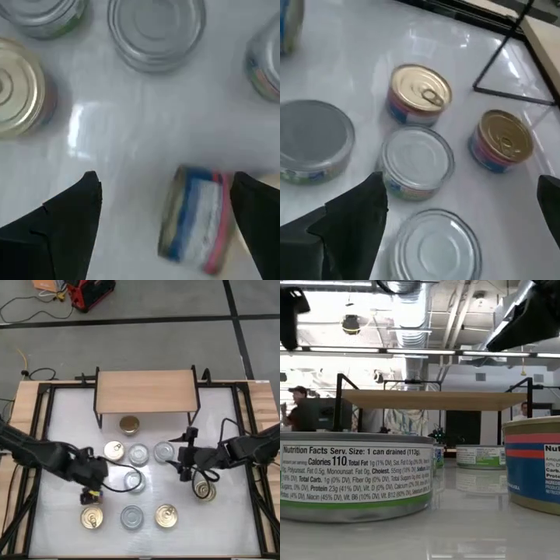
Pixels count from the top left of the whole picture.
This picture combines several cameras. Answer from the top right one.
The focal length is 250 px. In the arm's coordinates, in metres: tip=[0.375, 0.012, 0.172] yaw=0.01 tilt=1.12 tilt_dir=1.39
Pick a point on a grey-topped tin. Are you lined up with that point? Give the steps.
Grey-topped tin: pixel (305, 140)
Spot straight below the gripper: (395, 269)
Offset right in the image ≈ -0.105 m
Offset up in the image ≈ 0.105 m
Image right, in the arm's axes = (cos(yaw), sin(yaw)) = (cos(0.01), sin(0.01)) = (1.000, 0.010)
Image up, in the arm's axes = (-sin(yaw), cos(yaw)) = (-0.010, 1.000)
Move = offset right · image right + offset up · image up = -0.105 · (1.000, 0.010) + 0.105 · (-0.010, 1.000) = (-0.106, 0.104) m
Target = tip + move = (0.375, 0.012) + (-0.106, 0.104) = (0.269, 0.116) m
Distance to move = √((-0.106)² + 0.104²) = 0.148 m
Lined up (within 0.02 m)? 0.148 ≥ 0.02, so no
